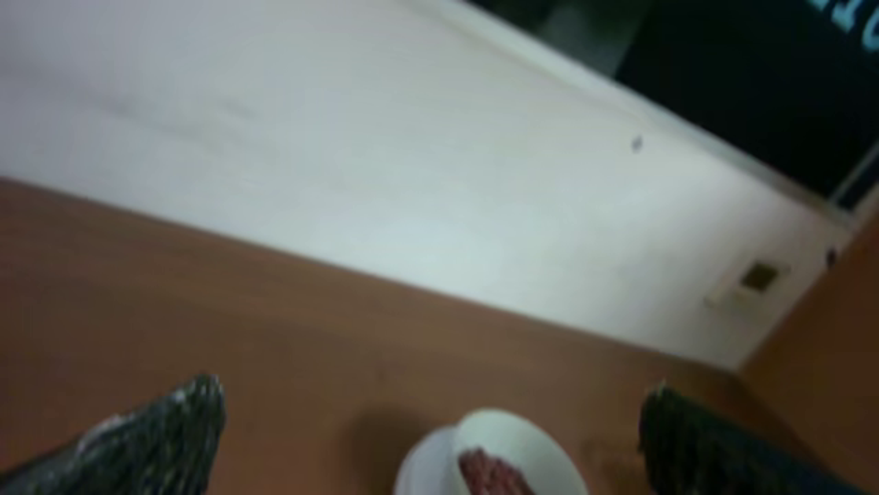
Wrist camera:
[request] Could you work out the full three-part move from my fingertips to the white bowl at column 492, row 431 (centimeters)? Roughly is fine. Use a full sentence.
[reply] The gripper-frame move from the fingertips to the white bowl is 5 centimeters to the right, 25 centimeters down and 22 centimeters forward.
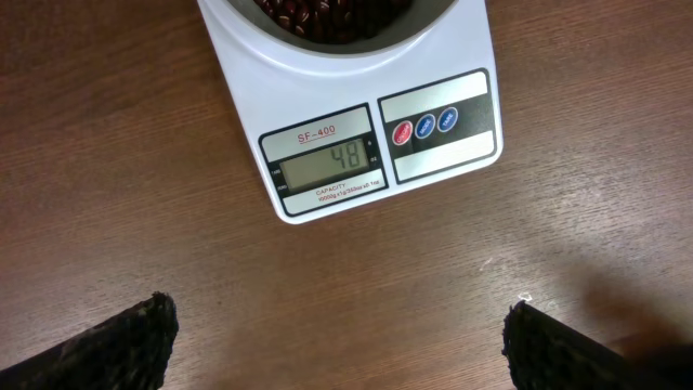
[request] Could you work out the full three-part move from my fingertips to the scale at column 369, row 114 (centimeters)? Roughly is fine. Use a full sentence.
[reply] The gripper-frame move from the fingertips to the scale is 1 centimeter to the right, 2 centimeters up and 14 centimeters forward.
